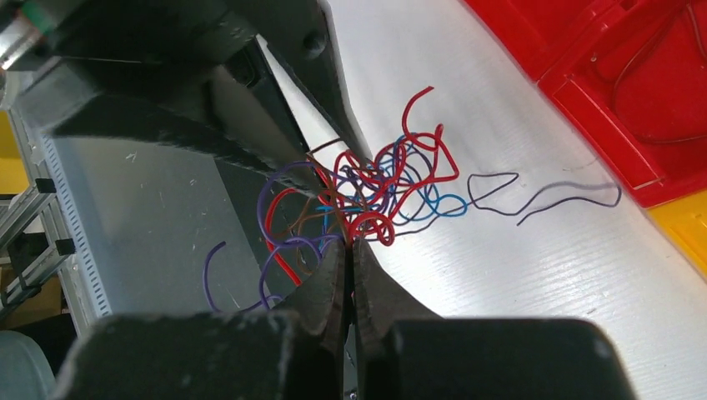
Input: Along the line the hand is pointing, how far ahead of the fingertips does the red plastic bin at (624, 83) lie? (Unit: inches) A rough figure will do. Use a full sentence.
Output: Along the gripper's pointing direction, the red plastic bin at (624, 83) lies ahead of the fingertips by 7 inches.
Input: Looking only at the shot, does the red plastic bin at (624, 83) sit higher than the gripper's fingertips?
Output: Yes.
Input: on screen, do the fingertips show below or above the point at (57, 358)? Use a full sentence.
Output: The fingertips appear above the point at (57, 358) in the frame.
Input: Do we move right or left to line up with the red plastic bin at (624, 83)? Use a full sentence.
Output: Horizontally, the red plastic bin at (624, 83) is offset from the gripper to the right.
